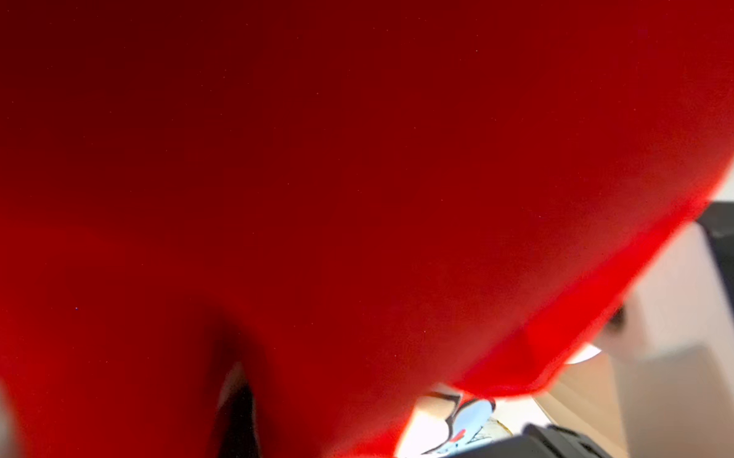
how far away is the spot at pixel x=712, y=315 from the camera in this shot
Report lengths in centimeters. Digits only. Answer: 10.3
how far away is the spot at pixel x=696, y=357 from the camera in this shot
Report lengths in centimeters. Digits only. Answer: 11.0
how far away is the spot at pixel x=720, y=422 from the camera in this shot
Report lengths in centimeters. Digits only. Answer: 11.1
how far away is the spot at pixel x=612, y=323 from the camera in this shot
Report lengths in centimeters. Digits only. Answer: 13.1
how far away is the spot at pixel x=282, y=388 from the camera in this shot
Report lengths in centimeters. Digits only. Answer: 7.9
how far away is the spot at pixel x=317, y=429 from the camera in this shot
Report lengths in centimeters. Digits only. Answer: 8.3
